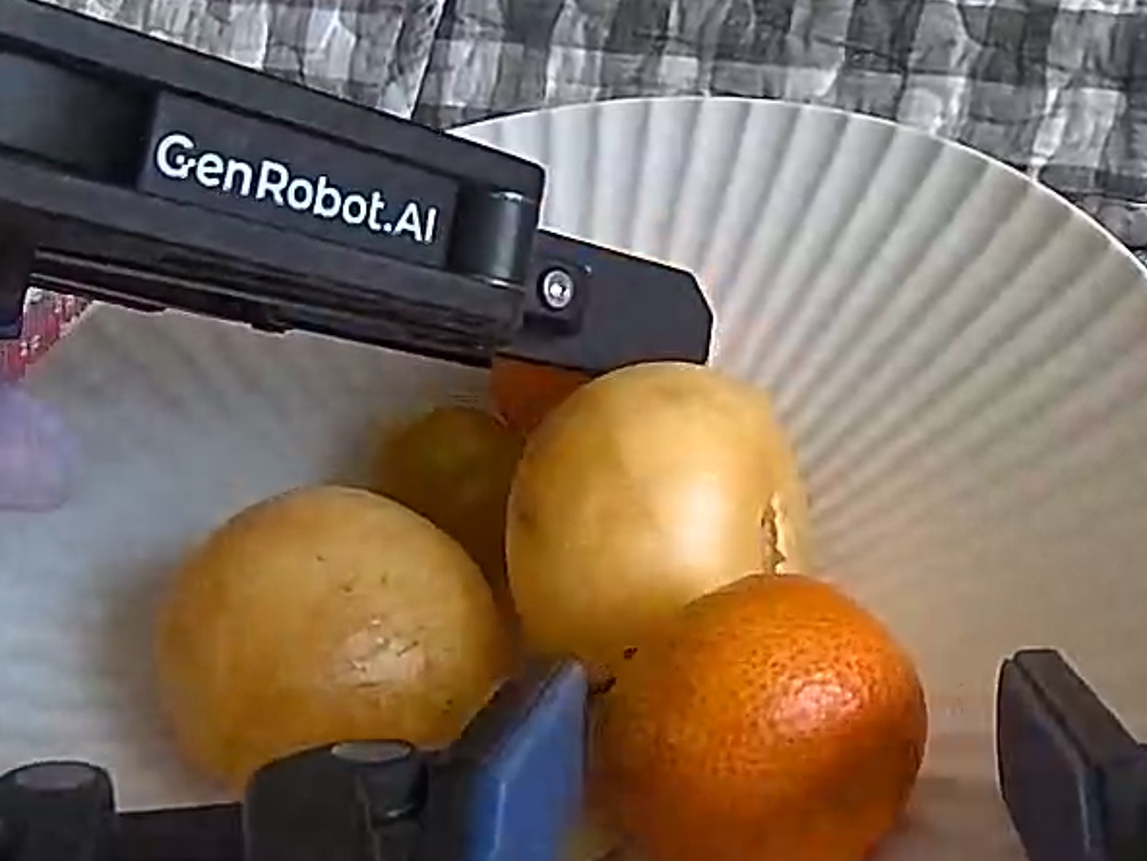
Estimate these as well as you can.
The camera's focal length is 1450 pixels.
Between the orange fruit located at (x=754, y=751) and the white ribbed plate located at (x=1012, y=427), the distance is 7.6cm.
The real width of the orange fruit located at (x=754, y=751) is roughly 3.9cm.
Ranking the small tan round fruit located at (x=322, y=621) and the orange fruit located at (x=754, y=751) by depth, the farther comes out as the small tan round fruit.
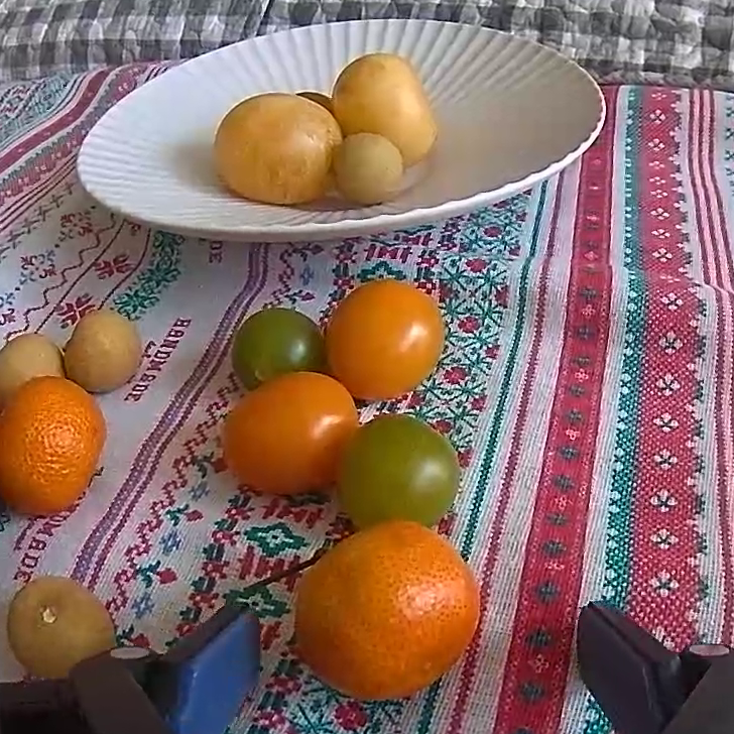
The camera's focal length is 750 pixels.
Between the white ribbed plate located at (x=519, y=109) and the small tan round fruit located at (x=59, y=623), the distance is 26.2cm.
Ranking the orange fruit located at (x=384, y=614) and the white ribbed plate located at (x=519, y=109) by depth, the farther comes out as the white ribbed plate.
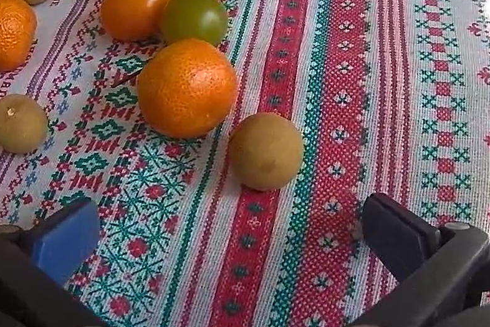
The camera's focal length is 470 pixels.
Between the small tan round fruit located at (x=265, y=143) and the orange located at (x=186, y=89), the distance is 3.3cm.
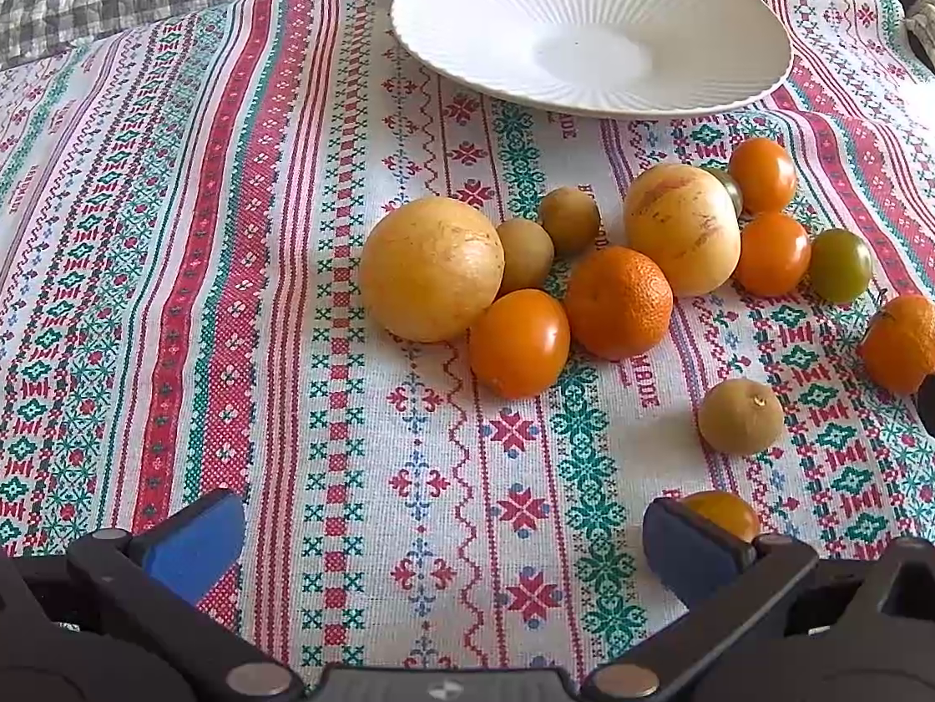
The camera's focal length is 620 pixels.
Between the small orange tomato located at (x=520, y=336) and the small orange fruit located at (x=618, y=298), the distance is 3.4cm.
